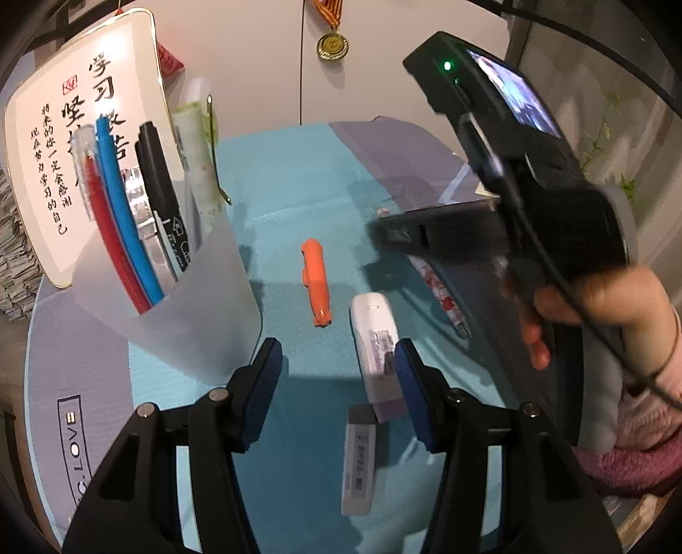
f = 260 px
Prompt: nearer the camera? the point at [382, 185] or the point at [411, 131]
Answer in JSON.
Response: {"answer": "point at [382, 185]"}

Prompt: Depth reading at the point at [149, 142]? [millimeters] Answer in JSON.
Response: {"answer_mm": 79}

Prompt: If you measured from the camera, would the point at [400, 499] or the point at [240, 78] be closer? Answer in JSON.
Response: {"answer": "point at [400, 499]"}

